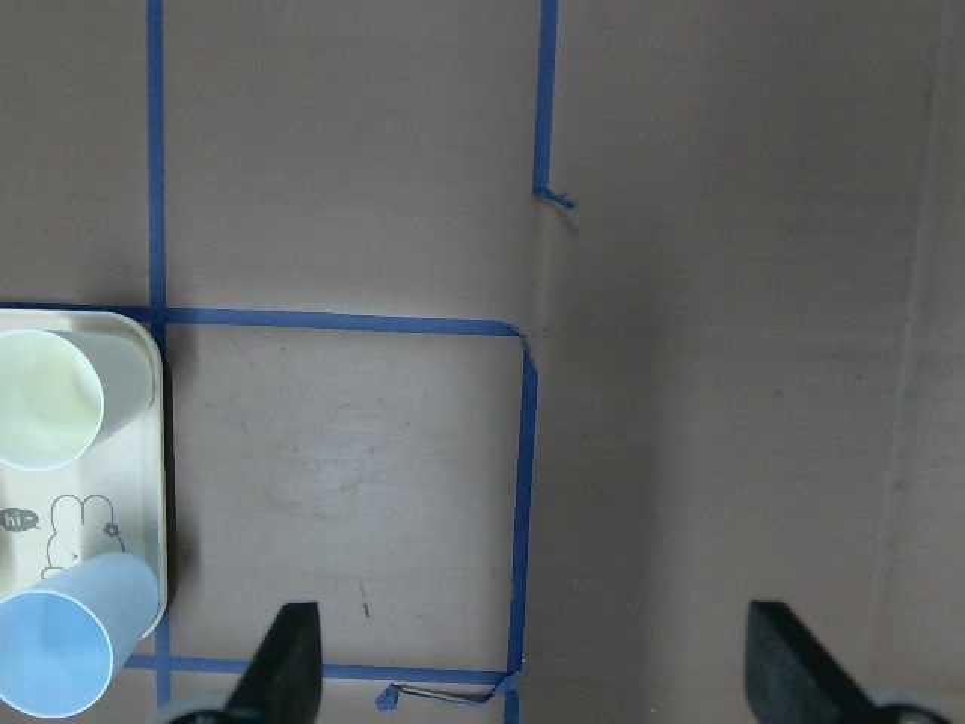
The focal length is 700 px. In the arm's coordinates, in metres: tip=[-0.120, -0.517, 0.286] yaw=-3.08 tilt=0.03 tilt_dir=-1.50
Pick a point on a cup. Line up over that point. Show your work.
Cup: at (71, 626)
Spot straight below the gripper: (509, 416)
Error right in the picture ≈ -0.287 m
Error up in the picture ≈ -0.131 m
Picture right, in the arm's axes = (cos(yaw), sin(yaw)) = (cos(-3.08), sin(-3.08)) = (-0.998, -0.062)
Picture up, in the arm's axes = (-sin(yaw), cos(yaw)) = (0.062, -0.998)
Move = error right × picture right + error up × picture up = -0.287 × (-0.998, -0.062) + (-0.131) × (0.062, -0.998) = (0.278, 0.149) m
New position = tip + move = (-0.120, -0.517) + (0.278, 0.149) = (0.158, -0.368) m
Distance to move = √(0.278² + 0.149²) = 0.315 m
Already lined up (within 0.02 m)? 0.315 ≥ 0.02, so no
